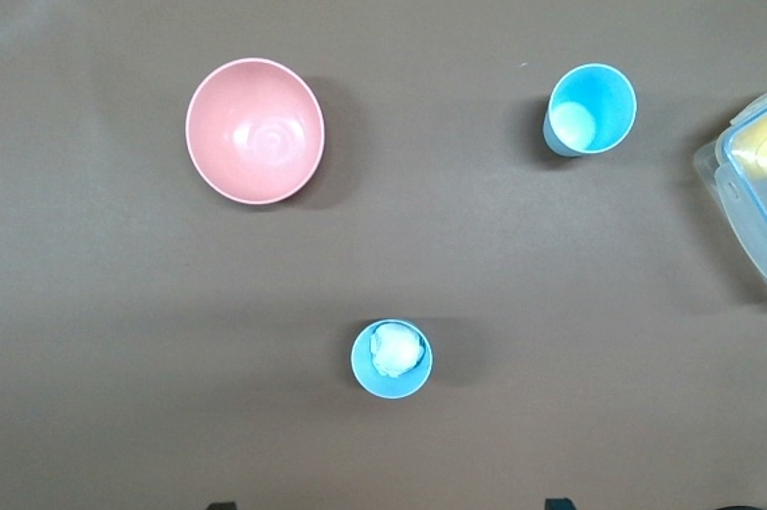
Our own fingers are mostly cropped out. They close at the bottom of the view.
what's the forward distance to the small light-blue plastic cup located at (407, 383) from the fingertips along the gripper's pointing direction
Estimated 36.4 cm.

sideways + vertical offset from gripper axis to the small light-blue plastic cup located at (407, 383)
Go 0.6 cm to the left and 5.0 cm down.

